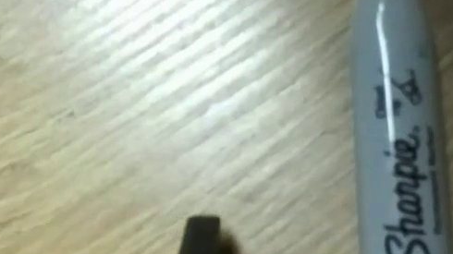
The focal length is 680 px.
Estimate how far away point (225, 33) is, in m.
0.177
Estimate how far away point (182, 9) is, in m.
0.179
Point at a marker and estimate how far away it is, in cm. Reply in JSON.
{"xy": [401, 199], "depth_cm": 16.1}
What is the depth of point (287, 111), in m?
0.174
